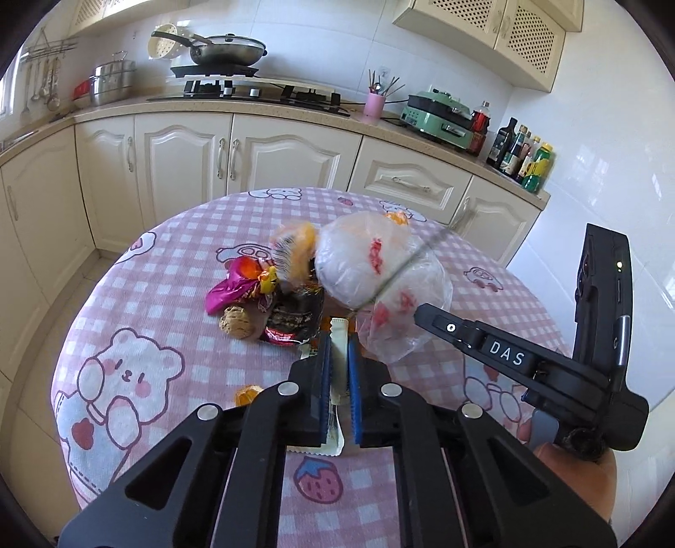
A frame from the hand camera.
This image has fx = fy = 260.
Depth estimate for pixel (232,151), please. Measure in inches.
Close to 28.6 in.
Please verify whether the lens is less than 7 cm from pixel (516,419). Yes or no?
No.
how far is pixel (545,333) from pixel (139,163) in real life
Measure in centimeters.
roughly 122.5 cm
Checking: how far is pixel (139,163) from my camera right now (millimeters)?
That's 703 mm.
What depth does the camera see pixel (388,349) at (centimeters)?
I'd say 18.8 cm.
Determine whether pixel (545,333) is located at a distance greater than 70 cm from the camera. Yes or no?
No.
